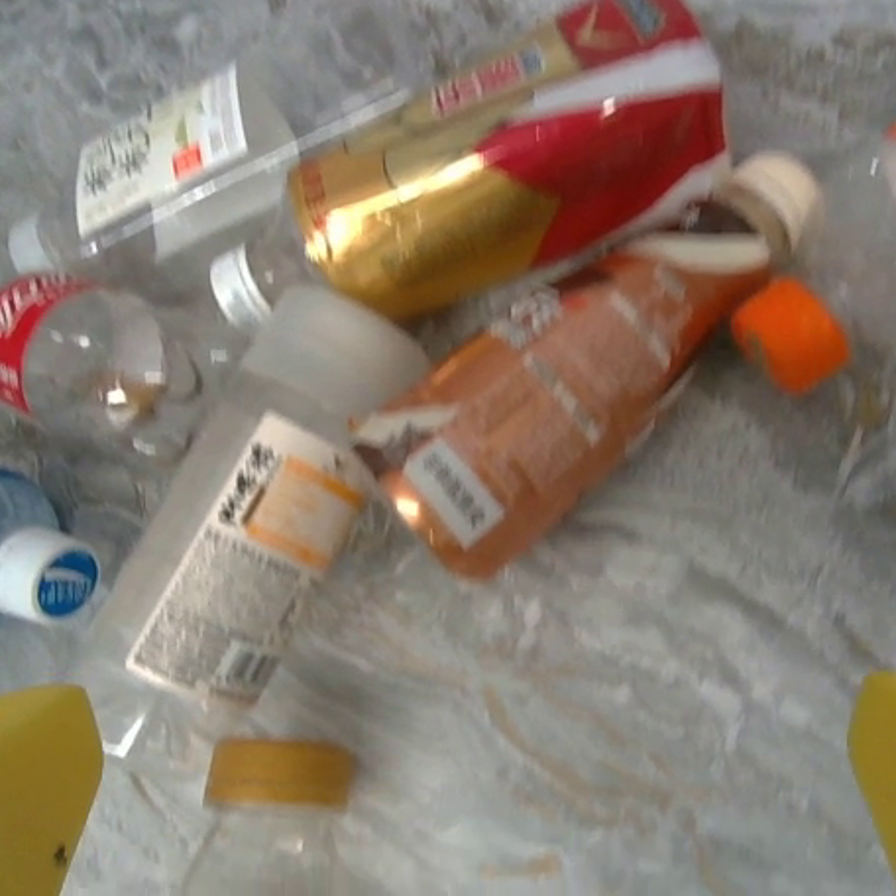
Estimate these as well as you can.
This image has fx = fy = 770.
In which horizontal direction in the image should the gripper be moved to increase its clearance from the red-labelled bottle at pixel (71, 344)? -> right
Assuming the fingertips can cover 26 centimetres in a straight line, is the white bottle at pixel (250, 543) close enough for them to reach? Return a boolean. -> true
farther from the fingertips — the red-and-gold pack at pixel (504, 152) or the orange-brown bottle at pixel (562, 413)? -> the red-and-gold pack
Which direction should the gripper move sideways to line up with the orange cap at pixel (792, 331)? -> right
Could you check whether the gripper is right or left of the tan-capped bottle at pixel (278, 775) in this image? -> right
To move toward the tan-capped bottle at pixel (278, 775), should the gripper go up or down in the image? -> down
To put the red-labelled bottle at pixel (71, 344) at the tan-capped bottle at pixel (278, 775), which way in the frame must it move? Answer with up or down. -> down
